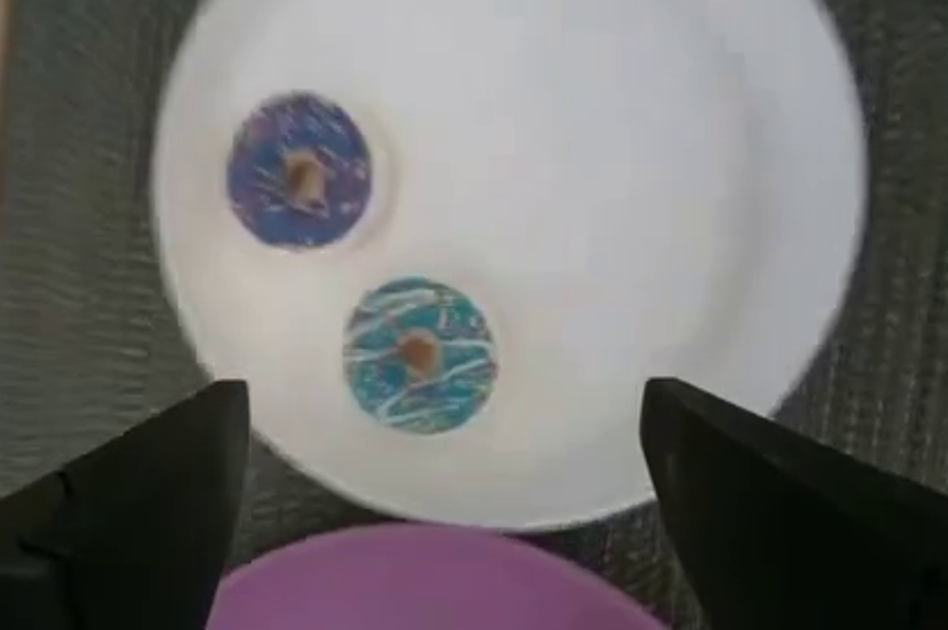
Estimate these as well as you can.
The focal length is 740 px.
Tell me how much farther the gripper must advance to line up with the cyan sprinkled donut at (416, 338).
Answer:
Along the tool axis, the cyan sprinkled donut at (416, 338) sits beyond the tool tip by 9.8 centimeters.
